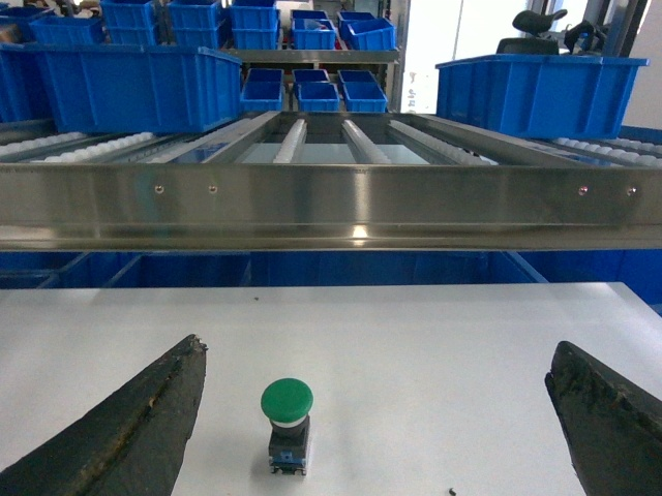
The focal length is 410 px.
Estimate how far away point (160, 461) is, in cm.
8.0
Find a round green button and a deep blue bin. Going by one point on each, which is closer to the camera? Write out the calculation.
Round green button: pixel (286, 402), depth ≈ 29.4 cm
Deep blue bin: pixel (504, 93), depth ≈ 88.7 cm
Depths: 29.4 < 88.7
Closer to the camera: round green button
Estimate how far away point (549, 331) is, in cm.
48.7
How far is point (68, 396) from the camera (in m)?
0.388
